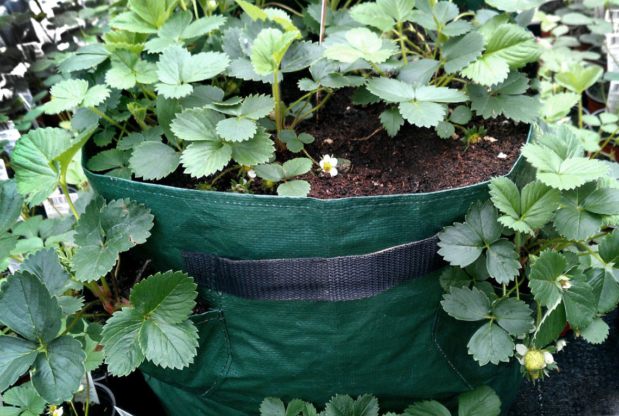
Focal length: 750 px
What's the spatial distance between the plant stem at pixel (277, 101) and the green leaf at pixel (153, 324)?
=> approx 8.2 inches
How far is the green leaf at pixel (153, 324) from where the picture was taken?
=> About 22.8 inches.
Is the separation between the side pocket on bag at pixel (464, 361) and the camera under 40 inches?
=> yes
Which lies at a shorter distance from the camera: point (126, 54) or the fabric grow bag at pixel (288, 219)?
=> The fabric grow bag at pixel (288, 219).
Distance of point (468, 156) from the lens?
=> 25.5 inches.
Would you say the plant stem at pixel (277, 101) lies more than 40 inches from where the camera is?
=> no
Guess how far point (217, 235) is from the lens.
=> Somewhere near 22.8 inches.
